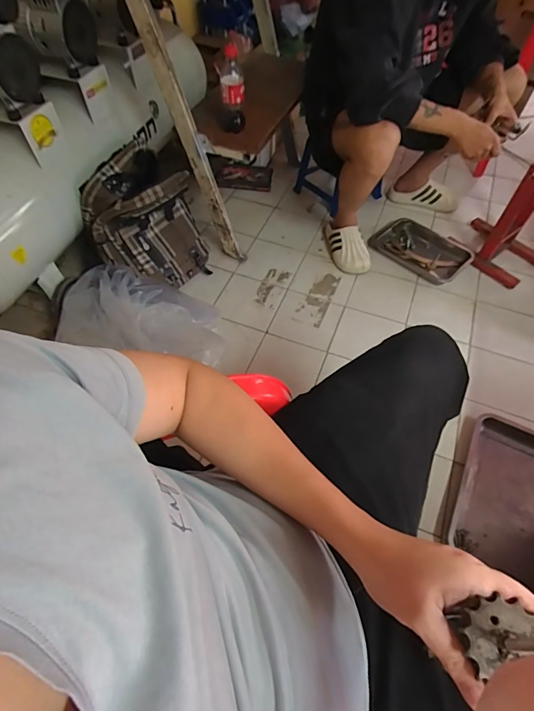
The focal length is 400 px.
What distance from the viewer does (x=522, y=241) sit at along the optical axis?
1.432 m

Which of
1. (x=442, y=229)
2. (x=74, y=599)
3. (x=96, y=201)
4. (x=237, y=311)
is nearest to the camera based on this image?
(x=74, y=599)

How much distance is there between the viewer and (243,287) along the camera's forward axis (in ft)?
4.253

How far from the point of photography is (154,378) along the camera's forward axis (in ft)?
1.185

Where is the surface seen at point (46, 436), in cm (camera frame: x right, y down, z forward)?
(-12.4, 4.6, 22.7)

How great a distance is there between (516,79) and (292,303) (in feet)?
2.888

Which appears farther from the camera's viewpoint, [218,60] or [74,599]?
[218,60]

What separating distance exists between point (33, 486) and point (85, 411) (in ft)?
0.188

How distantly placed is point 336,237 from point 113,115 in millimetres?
745

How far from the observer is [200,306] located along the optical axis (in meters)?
1.186

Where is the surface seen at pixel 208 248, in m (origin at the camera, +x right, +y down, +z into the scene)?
(-0.190, -0.347, 1.314)

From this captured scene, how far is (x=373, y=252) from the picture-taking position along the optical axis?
140.9 centimetres

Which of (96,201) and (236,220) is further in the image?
(236,220)

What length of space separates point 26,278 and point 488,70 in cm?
130.4

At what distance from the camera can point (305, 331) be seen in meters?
1.231

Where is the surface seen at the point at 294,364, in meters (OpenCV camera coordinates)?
(0.080, 0.025, 1.168)

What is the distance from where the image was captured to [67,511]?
20.9 cm

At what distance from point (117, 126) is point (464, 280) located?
112.5cm

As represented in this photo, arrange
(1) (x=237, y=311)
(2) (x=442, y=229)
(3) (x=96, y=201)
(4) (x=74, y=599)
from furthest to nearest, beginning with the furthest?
(2) (x=442, y=229) > (1) (x=237, y=311) > (3) (x=96, y=201) > (4) (x=74, y=599)

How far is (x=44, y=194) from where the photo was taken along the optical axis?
0.937 m

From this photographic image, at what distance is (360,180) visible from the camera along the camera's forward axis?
1047mm

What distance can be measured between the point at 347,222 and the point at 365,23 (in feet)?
1.700

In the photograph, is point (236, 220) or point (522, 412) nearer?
point (522, 412)
